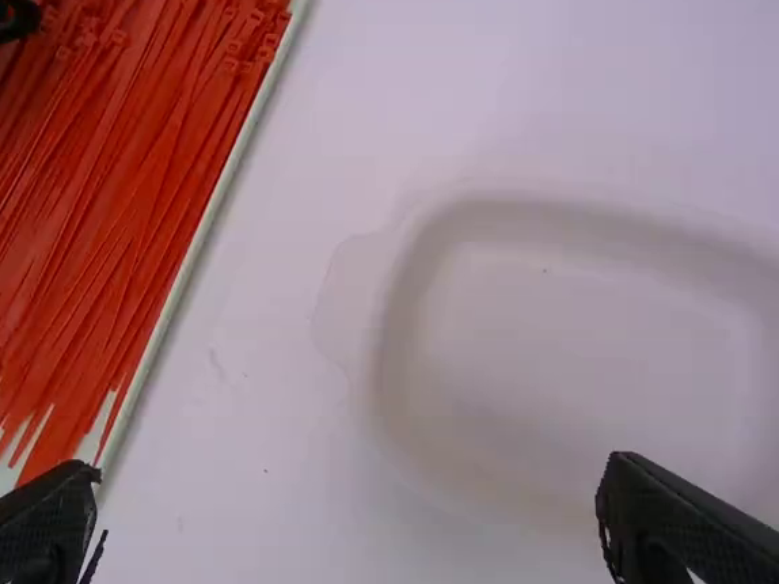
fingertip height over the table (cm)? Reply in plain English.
The tips are 17cm up.

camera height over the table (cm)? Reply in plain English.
It's 27cm up.

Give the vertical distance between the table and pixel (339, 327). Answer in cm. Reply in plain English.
It's 4cm up.

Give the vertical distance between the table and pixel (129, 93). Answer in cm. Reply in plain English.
Its height is 0cm.

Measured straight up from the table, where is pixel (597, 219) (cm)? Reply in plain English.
Its height is 2cm.

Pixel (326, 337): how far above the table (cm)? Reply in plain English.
Its height is 4cm.

